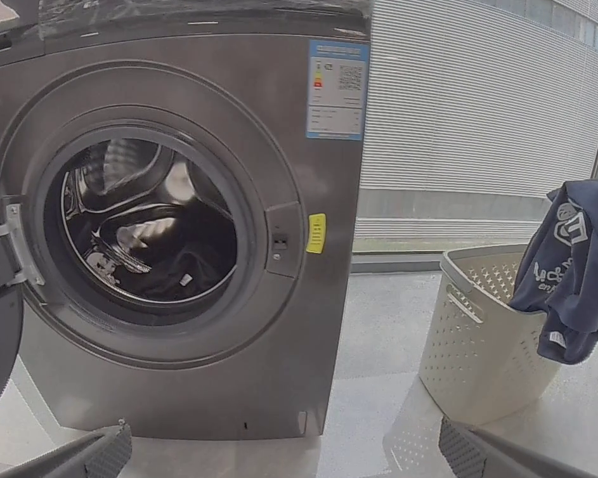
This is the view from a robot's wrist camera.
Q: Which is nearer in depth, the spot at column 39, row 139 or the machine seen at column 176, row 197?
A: The spot at column 39, row 139.
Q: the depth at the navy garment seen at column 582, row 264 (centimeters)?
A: About 35.8 centimeters.
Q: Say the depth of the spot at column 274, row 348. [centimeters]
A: About 50.0 centimeters.
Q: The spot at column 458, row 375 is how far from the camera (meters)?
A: About 0.643 meters.
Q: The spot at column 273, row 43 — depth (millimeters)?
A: About 326 millimeters.
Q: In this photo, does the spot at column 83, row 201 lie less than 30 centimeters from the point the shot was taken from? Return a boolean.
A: False
